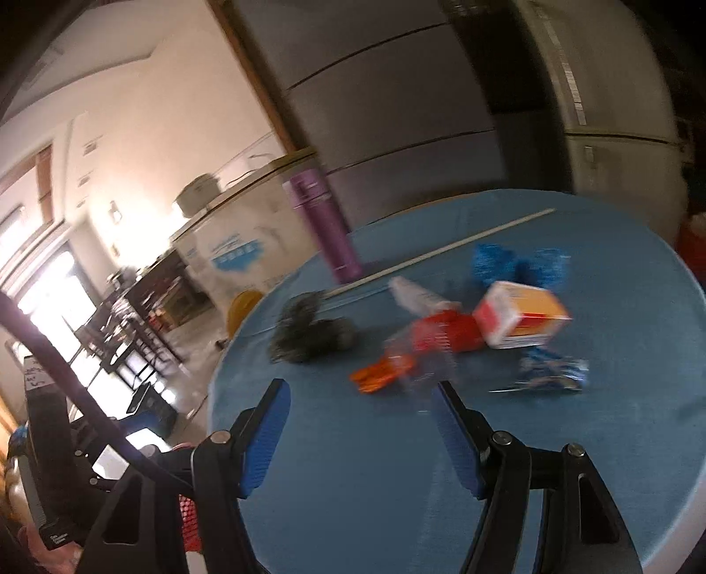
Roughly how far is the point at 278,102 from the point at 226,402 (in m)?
1.752

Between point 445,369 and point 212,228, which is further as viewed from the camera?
point 212,228

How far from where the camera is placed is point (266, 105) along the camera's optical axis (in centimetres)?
127.4

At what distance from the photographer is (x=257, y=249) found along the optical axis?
50.06 inches

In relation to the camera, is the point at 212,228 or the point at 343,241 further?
the point at 212,228

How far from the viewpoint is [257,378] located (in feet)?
1.321

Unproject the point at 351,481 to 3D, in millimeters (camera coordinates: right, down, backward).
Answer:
(-4, 161, -221)

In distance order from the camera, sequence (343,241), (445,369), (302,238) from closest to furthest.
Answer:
1. (445,369)
2. (343,241)
3. (302,238)

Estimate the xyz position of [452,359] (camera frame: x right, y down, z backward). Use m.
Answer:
(0.107, 0.054, -0.286)

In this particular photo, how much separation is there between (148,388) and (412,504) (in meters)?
1.738

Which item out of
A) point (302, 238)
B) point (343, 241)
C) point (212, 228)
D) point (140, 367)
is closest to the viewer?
point (343, 241)

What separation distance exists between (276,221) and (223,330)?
137.9 cm

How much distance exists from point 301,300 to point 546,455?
354 mm

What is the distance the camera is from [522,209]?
0.481 meters

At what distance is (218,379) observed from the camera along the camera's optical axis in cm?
44.1

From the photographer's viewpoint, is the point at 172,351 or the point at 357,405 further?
the point at 172,351

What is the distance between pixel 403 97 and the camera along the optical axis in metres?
0.581

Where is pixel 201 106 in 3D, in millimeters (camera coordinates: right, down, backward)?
(-1183, -1565, -1372)

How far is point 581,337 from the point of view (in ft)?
0.731

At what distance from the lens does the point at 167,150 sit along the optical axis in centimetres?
172.1

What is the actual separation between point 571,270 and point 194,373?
2198 millimetres

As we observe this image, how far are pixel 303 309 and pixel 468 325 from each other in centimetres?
22.0

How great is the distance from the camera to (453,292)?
0.374m
